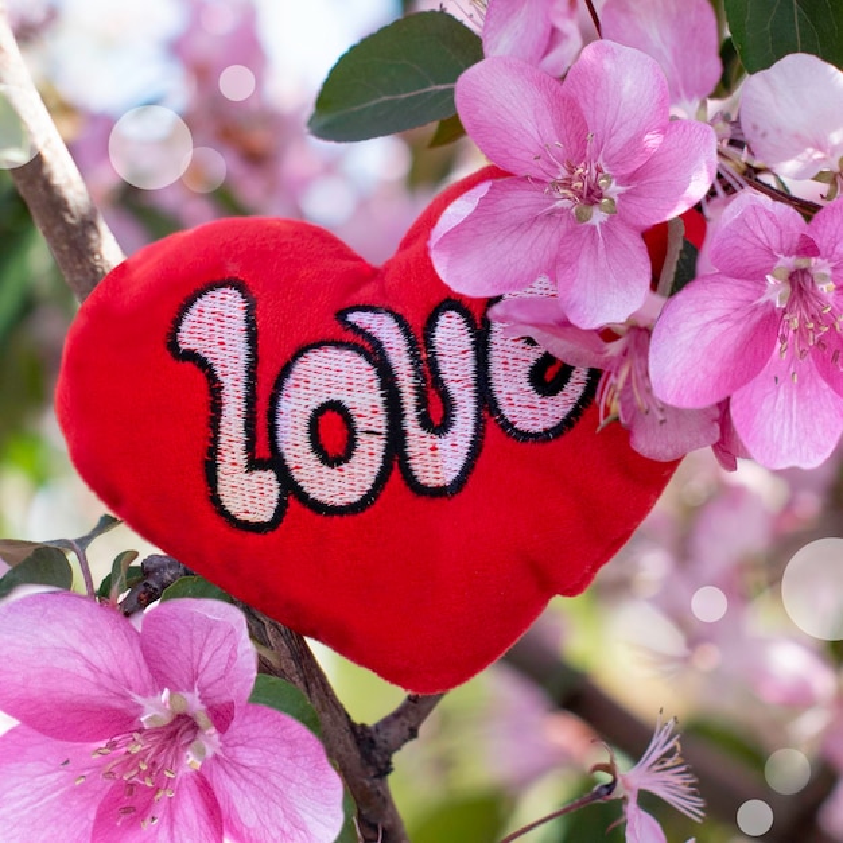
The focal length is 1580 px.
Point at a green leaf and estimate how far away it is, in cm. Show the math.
Pixel: (396, 78)
Opposite edges: (311, 131), (471, 31)
Apparent span = sqrt((471 - 311)^2 + (131 - 31)^2) = 189 px
True span: about 3.4 cm
Distance from the camera = focal length * true span / apparent span = 1580 * 3.4 / 189 = 28.4 cm
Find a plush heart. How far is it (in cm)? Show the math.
Pixel: (348, 441)
Opposite edges: (78, 317), (606, 559)
Apparent span = sqrt((606 - 78)^2 + (559 - 317)^2) = 581 px
True span: about 9.2 cm
Distance from the camera = focal length * true span / apparent span = 1580 * 9.2 / 581 = 25.0 cm
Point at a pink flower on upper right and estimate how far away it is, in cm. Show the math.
Pixel: (570, 181)
Opposite edges: (486, 296), (651, 59)
Apparent span = sqrt((651 - 486)^2 + (296 - 59)^2) = 289 px
True span: about 4.4 cm
Distance from the camera = focal length * true span / apparent span = 1580 * 4.4 / 289 = 24.1 cm
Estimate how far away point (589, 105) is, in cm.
24.0
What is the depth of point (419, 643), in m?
0.252
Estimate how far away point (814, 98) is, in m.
0.243
